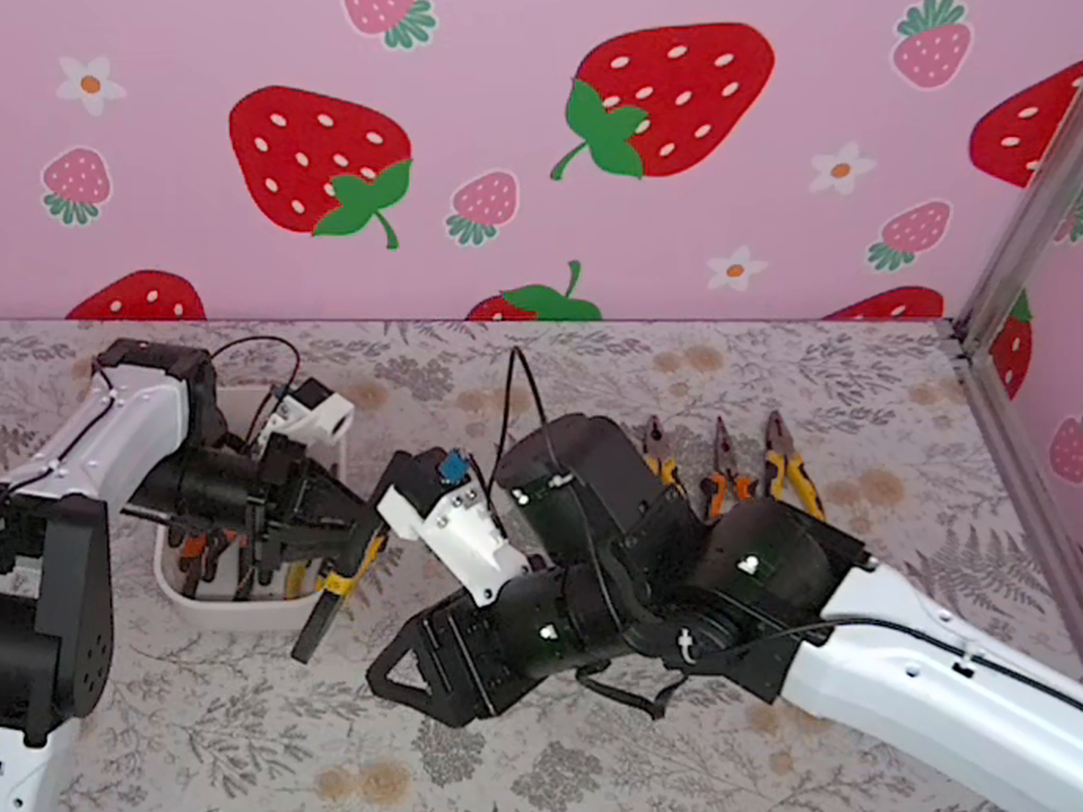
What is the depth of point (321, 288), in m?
1.227
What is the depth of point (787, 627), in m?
0.496
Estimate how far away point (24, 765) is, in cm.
63.4
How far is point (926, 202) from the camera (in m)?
1.154
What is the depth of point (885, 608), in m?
0.499
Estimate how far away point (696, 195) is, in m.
1.146
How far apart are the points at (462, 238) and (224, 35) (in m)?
0.319
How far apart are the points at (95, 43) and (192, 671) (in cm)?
56.0
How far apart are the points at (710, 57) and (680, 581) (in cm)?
67.6
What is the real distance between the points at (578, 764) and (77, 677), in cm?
46.1
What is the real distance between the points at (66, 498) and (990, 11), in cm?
89.2
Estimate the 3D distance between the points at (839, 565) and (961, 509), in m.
0.668
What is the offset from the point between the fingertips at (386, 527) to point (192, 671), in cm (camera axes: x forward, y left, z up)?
12.5, 16.4, -13.3
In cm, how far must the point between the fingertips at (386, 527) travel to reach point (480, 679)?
25.0
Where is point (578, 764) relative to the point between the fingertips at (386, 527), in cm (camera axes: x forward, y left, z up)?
7.1, -15.6, -19.6
